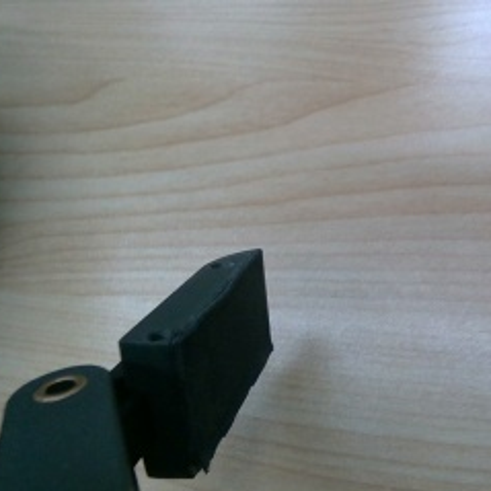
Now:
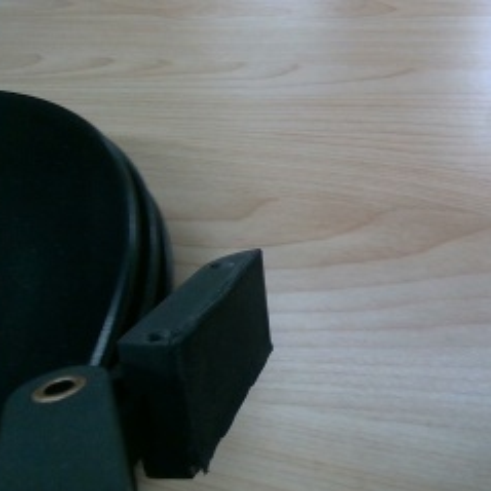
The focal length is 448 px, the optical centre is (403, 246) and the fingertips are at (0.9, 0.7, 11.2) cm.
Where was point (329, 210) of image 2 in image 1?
[185, 88]
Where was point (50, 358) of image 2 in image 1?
out of view
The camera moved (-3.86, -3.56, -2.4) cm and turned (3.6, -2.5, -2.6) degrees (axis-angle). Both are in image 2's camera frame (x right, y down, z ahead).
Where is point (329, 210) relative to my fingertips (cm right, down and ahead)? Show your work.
In image 1: (185, 88)
Lens distortion: small
With the camera's turn undone = (185, 88) rotated by (-3.6, 2.5, 2.6) degrees = (219, 113)
Parallax in x = 219 − 329 = -110 px
Pixels from centre = 219 − 403 = -184 px
Depth = (focal length × move right − pixels from centre × move ahead) ÷ parallax = (448 × (-3.86) − (-184) × (-2.4)) ÷ (-110) = (-1729.28 − 441.6) ÷ (-110) = -2170.88 ÷ (-110) = 19.7 cm
Right of the camera = (x − centre x) × depth ÷ focal length = (329 − 403) × 19.7 ÷ 448 = -3.3 cm
Down from the camera = (y − centre y) × depth ÷ focal length = (210 − 246) × 19.7 ÷ 448 = -1.6 cm
Offset = (right, down, depth) − fingertips = (-3.3, -1.6, 19.7) − (0.9, 0.7, 11.2) = (-4.2, -2.3, 8.5) cm
Would the fingertips close on that exact spot? no
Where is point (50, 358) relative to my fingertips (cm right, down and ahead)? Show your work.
In image 1: out of view, so can't triangulate
Depth ≈ 14.2 cm
Right of the camera = (x − centre x) × depth ÷ focal length = (50 − 403) × 14.2 ÷ 448 = -11.2 cm
Down from the camera = (y − centre y) × depth ÷ focal length = (358 − 246) × 14.2 ÷ 448 = 3.5 cm
Offset = (right, down, depth) − fingertips = (-11.2, 3.5, 14.2) − (0.9, 0.7, 11.2) = (-12.1, 2.8, 3.0) cm
Would the fingertips close on that exact spot? no
